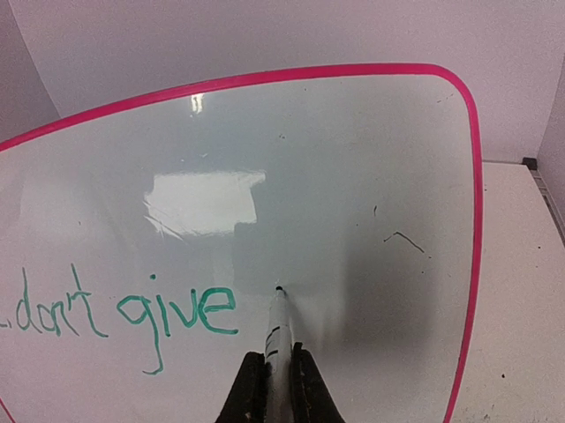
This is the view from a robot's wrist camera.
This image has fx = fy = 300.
Q1. i need the depth for the white marker at (279, 339)
Use centimeters.
A1. 9.4 cm

Q2. i need the depth for point (212, 73)
Use centimeters.
A2. 51.0 cm

Q3. i need the depth for the board at (353, 194)
Use centimeters.
A3. 13.0 cm

Q4. i need the depth for point (26, 352)
Use centimeters.
A4. 16.3 cm

